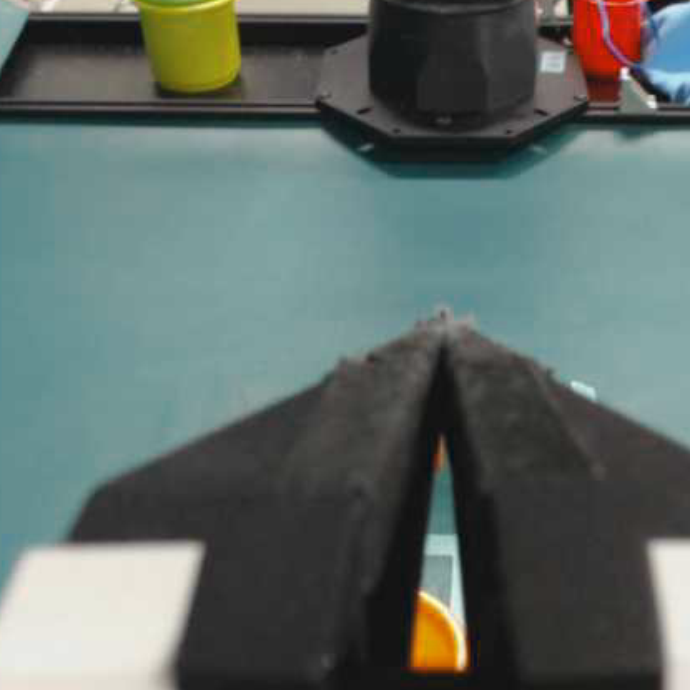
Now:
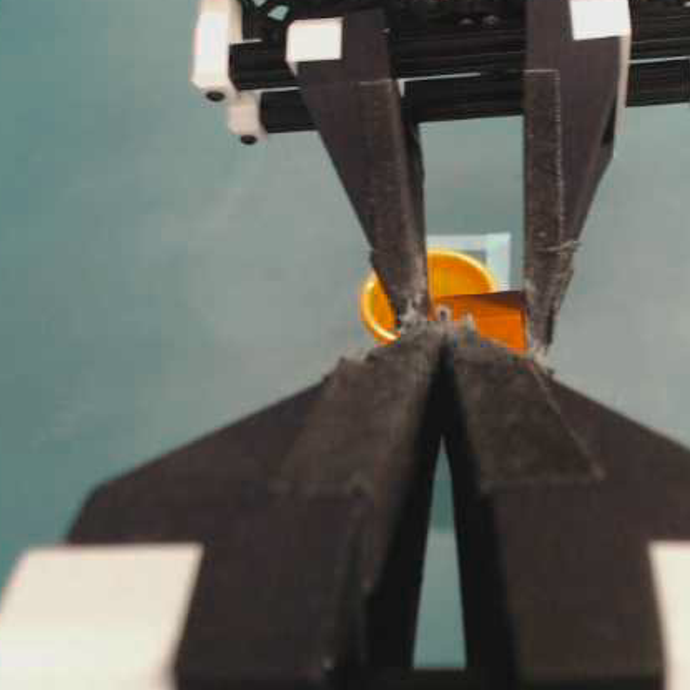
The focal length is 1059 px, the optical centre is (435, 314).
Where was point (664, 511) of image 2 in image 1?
on the gripper
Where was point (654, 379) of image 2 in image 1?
out of view
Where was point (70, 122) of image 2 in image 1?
out of view
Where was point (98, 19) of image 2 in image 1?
[39, 235]
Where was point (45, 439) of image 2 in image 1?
out of view
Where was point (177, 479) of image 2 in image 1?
on the gripper
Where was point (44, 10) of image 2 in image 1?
out of view
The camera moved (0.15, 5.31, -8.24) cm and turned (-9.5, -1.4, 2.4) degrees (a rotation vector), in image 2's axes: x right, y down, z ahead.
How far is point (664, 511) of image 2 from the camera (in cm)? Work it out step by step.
Match in image 1: it moves with the camera, so can't triangulate
Depth ≈ 7.2 cm
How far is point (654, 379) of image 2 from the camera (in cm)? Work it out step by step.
Match in image 1: out of view, so can't triangulate
Depth ≈ 40.2 cm
